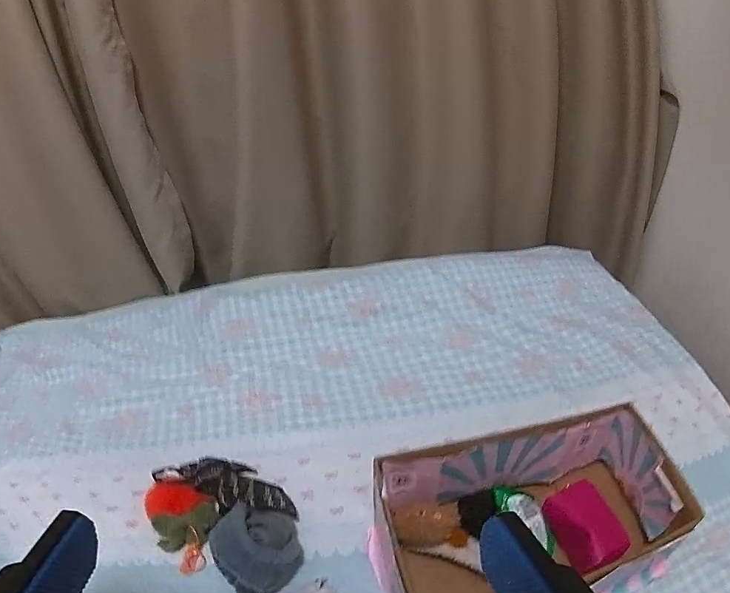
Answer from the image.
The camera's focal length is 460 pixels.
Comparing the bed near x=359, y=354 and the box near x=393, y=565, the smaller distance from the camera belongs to the box.
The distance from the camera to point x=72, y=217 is 738mm.
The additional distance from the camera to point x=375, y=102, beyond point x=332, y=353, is 124mm.
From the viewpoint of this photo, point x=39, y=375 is 644mm away.
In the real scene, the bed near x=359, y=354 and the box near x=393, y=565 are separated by 370mm, point to point.
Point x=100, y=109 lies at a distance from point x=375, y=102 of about 485mm.
